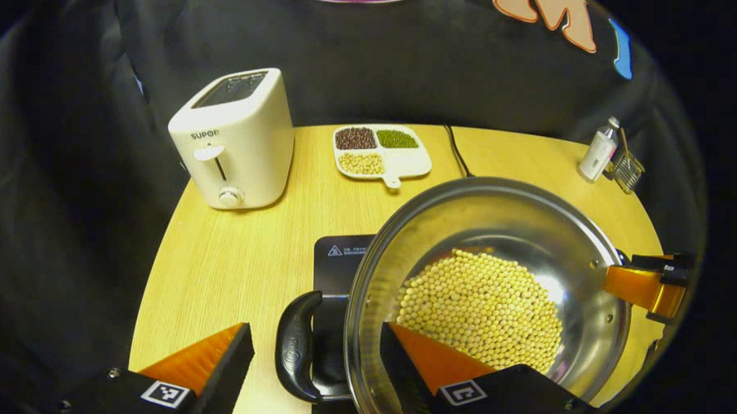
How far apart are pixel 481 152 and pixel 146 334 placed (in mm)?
638

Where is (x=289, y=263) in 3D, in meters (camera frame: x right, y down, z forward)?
(-0.091, 0.076, 0.287)

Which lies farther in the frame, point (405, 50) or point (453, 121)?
point (453, 121)

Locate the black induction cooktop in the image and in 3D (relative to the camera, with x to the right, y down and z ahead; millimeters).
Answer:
[338, 256], at (-28, 54, 248)

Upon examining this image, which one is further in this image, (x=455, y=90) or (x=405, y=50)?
(x=455, y=90)

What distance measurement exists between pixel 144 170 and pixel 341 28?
0.52 metres

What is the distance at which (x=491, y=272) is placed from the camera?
0.24m

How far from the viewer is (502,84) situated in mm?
443

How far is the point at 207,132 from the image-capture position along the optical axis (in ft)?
0.76

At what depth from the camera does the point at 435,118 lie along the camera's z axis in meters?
0.52

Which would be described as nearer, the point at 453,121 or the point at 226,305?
the point at 226,305

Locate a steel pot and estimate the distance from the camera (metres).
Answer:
(493, 220), 0.244 metres

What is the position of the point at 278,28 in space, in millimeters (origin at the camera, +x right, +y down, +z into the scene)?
(-127, -349, 324)

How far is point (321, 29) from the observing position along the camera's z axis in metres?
0.34

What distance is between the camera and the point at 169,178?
476mm

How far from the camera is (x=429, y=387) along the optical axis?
0.08m

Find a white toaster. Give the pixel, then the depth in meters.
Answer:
[233, 138], 0.246 meters

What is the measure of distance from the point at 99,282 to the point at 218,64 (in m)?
0.52

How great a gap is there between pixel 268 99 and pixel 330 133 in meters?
0.21

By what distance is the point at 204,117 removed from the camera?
234 millimetres
